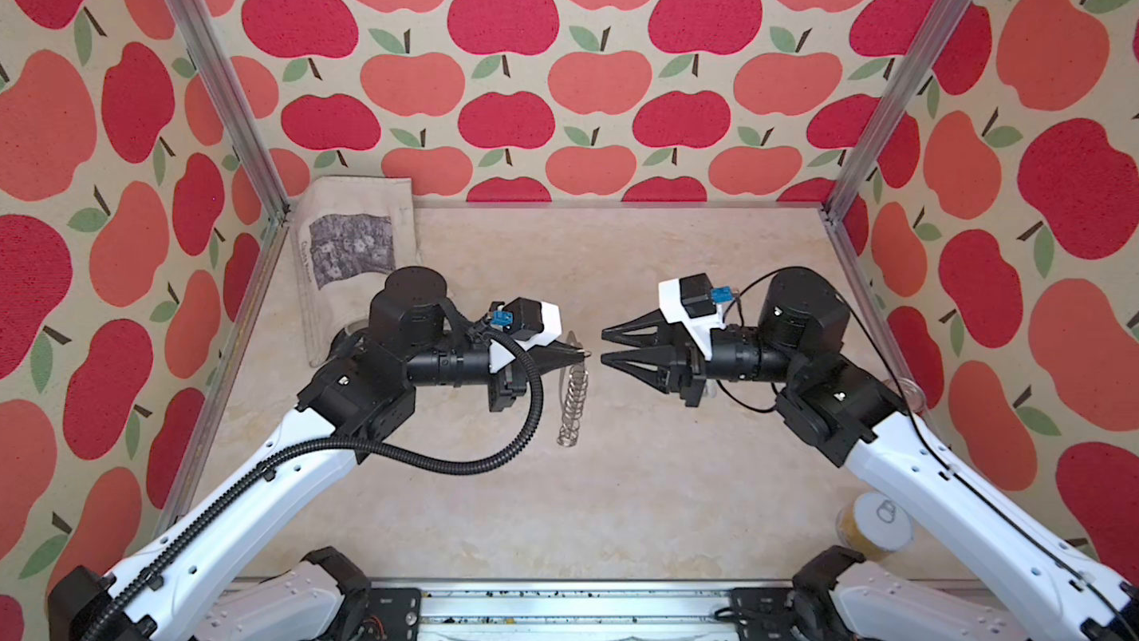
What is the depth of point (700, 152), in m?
1.180
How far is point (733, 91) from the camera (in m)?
1.088
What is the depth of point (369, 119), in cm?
113.2
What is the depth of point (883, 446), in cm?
49.4
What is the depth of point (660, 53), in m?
1.031
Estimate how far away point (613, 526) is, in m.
0.829
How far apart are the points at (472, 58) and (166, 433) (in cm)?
78.0
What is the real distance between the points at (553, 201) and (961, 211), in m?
0.723
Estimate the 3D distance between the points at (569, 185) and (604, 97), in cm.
22.0
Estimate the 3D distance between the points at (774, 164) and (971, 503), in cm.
86.0
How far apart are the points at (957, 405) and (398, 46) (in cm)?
108.9
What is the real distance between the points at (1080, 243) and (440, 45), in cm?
94.4
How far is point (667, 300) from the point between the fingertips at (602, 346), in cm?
11.4
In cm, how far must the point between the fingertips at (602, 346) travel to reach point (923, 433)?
29.3
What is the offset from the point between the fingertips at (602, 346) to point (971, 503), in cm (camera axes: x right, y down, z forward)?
26.5, 9.7, -17.3
